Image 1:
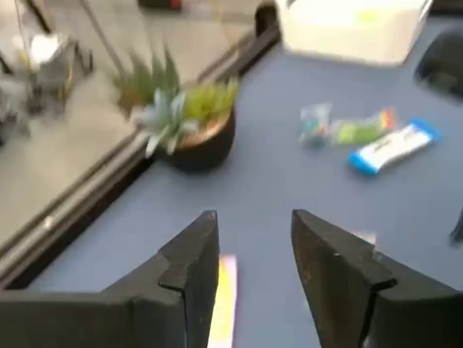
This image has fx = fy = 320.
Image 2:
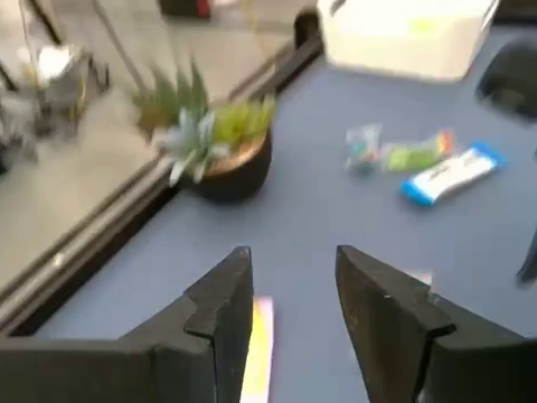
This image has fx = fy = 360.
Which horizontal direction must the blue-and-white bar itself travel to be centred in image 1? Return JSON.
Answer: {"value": "left"}
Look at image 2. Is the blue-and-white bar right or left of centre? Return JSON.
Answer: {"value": "right"}
